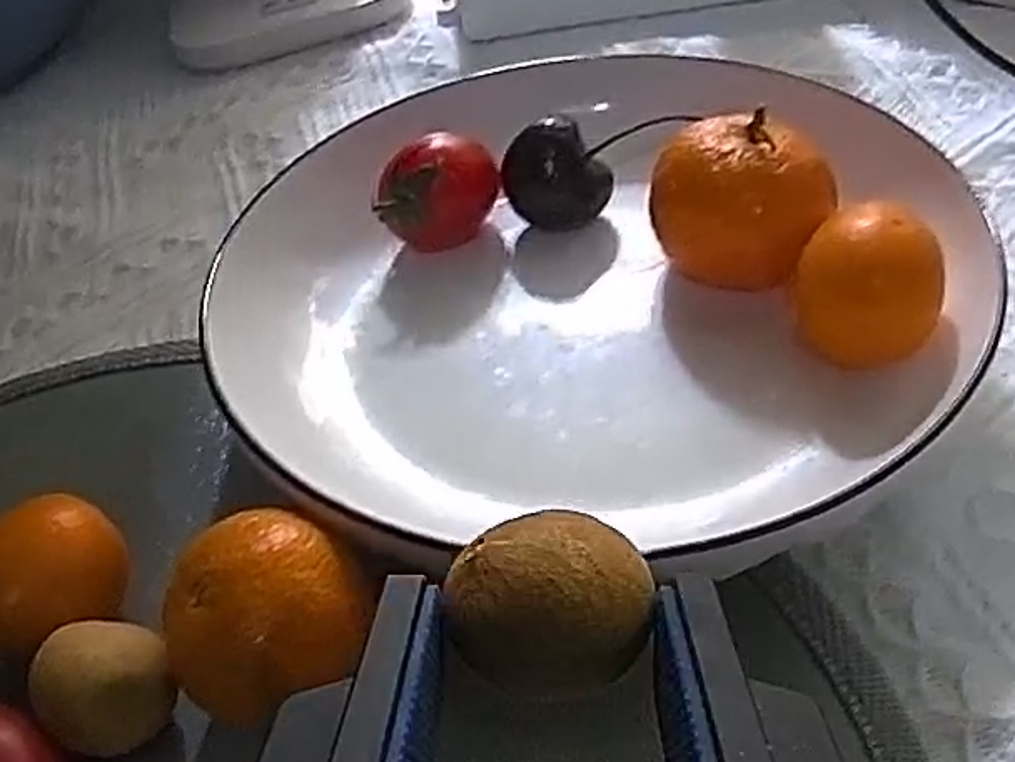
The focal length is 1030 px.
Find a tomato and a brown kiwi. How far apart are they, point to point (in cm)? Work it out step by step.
Tomato: at (438, 191), depth ≈ 24.7 cm
Brown kiwi: at (551, 620), depth ≈ 11.1 cm
Gap in the image plane ≈ 7.1 cm
Depth gap = 24.7 - 11.1 = 13.6 cm
Distance = √(gap in the image plane² + depth gap²) = √(7.1² + 13.6²) = 15.3 cm
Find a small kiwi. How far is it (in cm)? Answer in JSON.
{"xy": [100, 684], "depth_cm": 16.2}
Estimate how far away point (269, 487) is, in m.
0.220
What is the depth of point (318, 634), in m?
0.159
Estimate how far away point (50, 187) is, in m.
0.331
